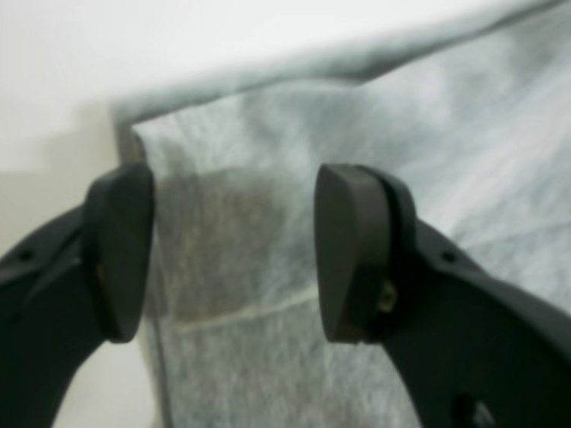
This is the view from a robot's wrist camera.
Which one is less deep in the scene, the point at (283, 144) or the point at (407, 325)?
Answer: the point at (407, 325)
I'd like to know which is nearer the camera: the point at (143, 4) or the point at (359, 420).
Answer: the point at (143, 4)
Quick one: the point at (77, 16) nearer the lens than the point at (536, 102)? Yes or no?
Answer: yes
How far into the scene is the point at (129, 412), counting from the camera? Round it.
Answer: approx. 6 inches
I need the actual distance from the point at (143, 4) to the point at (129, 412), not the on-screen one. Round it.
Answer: approx. 6 inches
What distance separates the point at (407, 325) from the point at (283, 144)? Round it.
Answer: approx. 3 inches
